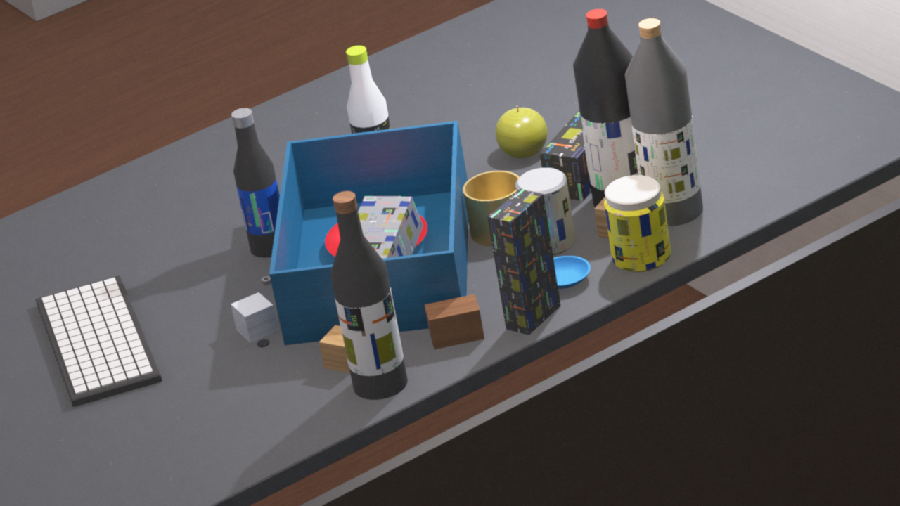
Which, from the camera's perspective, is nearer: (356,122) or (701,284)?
(356,122)

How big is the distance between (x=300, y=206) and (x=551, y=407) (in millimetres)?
809

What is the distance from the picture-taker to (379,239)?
4246 millimetres

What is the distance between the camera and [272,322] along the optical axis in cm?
421.6

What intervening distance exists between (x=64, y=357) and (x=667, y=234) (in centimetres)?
87.9

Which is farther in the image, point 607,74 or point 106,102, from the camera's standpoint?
point 106,102

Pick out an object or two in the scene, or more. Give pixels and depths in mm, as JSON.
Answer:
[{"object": "bowl", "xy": [570, 270], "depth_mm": 4241}, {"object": "bottle", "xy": [255, 185], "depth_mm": 4345}]

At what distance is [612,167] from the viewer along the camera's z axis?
4322 millimetres

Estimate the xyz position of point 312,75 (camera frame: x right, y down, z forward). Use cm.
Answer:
(-29.2, -37.7, 628.2)

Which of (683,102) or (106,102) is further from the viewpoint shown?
(106,102)

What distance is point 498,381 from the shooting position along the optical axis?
16.984 ft

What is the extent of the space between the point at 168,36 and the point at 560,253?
95.77 inches

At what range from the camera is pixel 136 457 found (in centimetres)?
400.5

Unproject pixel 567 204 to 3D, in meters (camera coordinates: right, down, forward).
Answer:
(0.170, -0.071, 4.269)

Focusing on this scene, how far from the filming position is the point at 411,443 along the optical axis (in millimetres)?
5054

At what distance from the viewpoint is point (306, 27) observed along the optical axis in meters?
6.482

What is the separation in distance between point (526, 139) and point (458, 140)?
149 mm

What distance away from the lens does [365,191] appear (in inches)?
176.81
